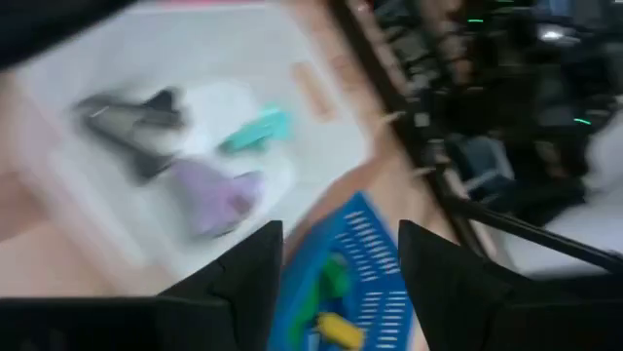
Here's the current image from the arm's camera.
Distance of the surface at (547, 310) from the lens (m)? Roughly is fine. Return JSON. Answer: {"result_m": 0.05}
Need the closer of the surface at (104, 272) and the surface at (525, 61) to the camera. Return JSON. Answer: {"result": "surface at (104, 272)"}
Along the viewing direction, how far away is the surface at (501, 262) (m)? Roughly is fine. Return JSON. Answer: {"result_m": 0.70}
